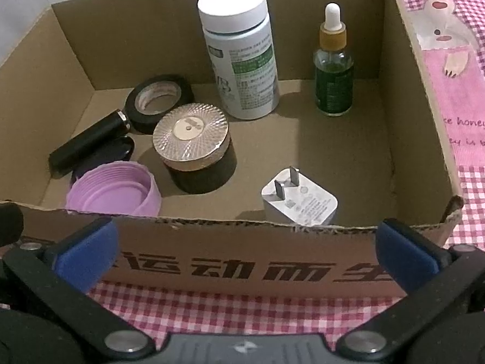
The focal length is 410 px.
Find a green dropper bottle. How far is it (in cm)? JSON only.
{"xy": [334, 67], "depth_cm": 31.8}
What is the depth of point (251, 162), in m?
0.33
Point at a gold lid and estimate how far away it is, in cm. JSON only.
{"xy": [194, 146], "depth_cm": 29.7}
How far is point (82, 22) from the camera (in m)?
0.36
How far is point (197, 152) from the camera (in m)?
0.29
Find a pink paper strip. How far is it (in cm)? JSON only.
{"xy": [466, 100], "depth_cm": 33.8}
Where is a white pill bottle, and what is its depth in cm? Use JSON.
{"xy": [240, 56], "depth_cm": 31.2}
